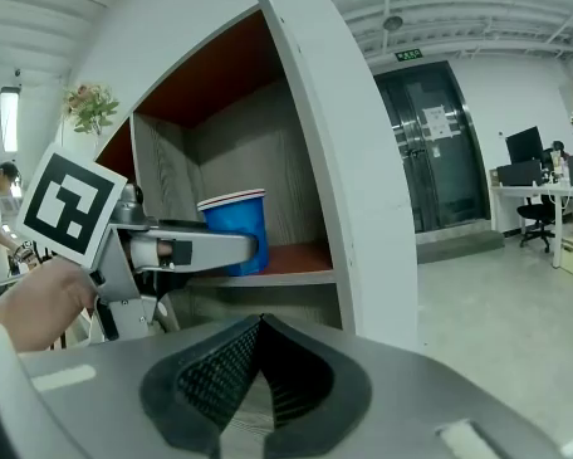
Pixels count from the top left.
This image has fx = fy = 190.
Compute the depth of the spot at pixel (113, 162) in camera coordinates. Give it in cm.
Approx. 34.1 cm.

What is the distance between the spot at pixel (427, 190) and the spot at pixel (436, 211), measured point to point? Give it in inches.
Approx. 12.3 in.

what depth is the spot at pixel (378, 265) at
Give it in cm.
Approx. 26.1 cm.

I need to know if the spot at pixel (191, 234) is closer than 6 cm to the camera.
No.

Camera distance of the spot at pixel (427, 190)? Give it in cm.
Approx. 226.2 cm.

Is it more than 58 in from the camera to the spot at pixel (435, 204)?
Yes.

